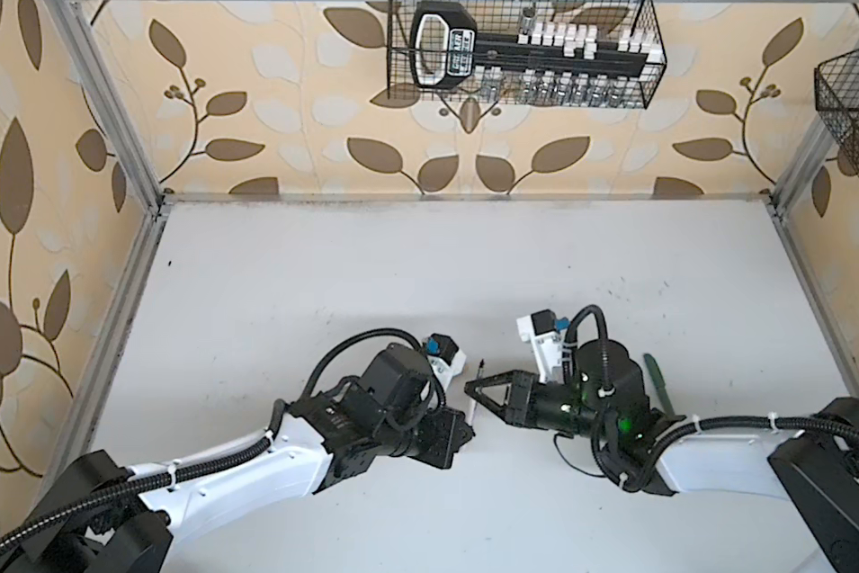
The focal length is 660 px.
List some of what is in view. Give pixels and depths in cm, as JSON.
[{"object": "black white tool in basket", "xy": [446, 46], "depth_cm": 84.7}]
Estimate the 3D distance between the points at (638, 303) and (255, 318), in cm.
62.0
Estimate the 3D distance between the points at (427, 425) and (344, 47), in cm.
59.7
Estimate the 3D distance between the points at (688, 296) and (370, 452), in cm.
67.2
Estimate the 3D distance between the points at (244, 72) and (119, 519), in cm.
76.9
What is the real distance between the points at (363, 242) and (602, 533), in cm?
62.3
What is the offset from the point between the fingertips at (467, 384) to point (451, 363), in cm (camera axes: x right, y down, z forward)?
-2.4, -3.9, -8.0
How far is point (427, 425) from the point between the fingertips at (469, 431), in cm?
11.8
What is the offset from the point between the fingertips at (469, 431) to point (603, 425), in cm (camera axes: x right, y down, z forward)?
13.5, -3.9, -12.8
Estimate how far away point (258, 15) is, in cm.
99.1
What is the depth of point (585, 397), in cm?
72.2
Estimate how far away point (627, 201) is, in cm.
122.3
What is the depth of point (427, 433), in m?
0.74
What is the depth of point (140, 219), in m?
1.26
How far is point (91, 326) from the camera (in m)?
1.07
